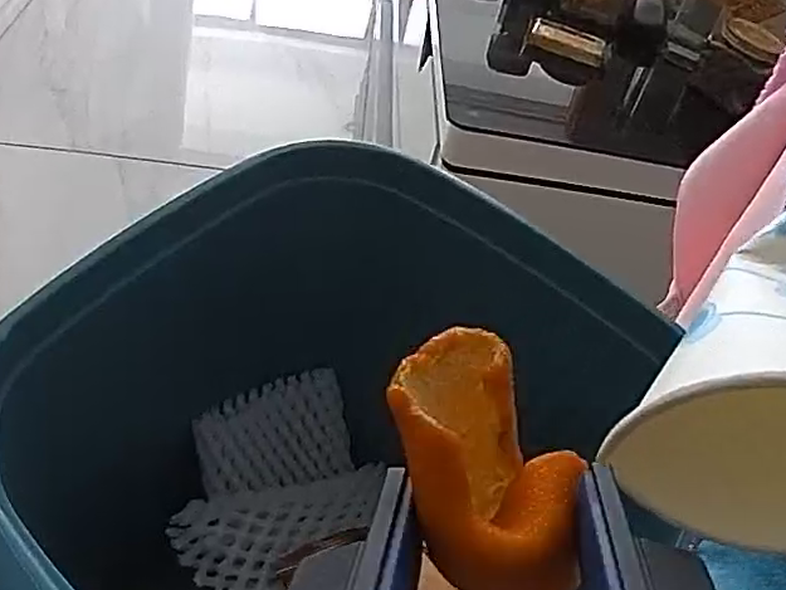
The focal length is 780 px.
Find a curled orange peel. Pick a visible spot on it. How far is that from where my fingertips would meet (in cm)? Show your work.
Where the fingertips would meet: at (496, 493), depth: about 13.1 cm
Curled orange peel: at (498, 516), depth: about 11.0 cm
Ahead = object depth - fingertip depth = 11.0 - 13.1 = -2.1 cm
Right of the fingertips: about 0.0 cm
Down from the fingertips: about -0.2 cm
Distance = sqrt(ahead^2 + right^2 + down^2) = sqrt((-2.1)^2 + 0.0^2 + (-0.2)^2) = 2.1 cm
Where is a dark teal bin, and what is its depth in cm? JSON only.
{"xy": [309, 256], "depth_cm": 25.4}
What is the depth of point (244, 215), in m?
0.229
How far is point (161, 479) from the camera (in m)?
0.243
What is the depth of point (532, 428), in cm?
28.0
